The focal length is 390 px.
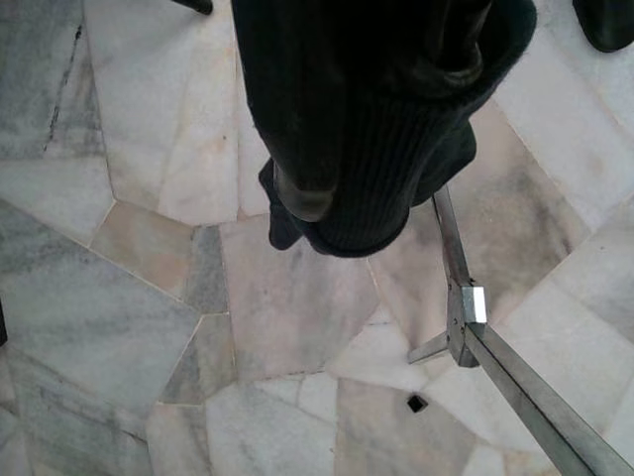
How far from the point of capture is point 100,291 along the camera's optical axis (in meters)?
0.726

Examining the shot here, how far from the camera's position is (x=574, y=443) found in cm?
17.2

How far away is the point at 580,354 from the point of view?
0.665 m

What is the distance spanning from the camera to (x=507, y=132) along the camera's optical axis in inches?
23.68

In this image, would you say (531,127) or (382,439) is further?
(382,439)

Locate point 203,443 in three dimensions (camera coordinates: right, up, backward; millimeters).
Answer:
(-224, -395, -783)

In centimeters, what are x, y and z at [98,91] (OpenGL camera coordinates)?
(-35.6, 24.9, -64.6)

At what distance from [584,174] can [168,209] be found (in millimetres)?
670

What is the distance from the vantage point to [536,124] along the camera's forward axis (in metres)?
0.595

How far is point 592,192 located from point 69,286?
903 millimetres

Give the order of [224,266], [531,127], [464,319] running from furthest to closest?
1. [224,266]
2. [531,127]
3. [464,319]

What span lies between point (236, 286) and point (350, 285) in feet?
0.655

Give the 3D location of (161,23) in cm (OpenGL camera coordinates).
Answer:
(-24.0, 34.2, -61.3)

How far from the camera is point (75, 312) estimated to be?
741 mm

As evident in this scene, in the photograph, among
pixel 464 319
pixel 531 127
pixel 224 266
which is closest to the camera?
pixel 464 319

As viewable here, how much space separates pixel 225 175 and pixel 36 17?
15.14 inches

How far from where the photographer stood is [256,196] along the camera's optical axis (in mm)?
662

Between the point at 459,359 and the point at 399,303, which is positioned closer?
the point at 459,359

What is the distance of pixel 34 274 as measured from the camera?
73.0 cm

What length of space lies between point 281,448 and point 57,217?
59.5 cm

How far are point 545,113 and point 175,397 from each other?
2.641 ft

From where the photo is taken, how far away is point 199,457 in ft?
2.596

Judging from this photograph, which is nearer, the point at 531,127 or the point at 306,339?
the point at 531,127
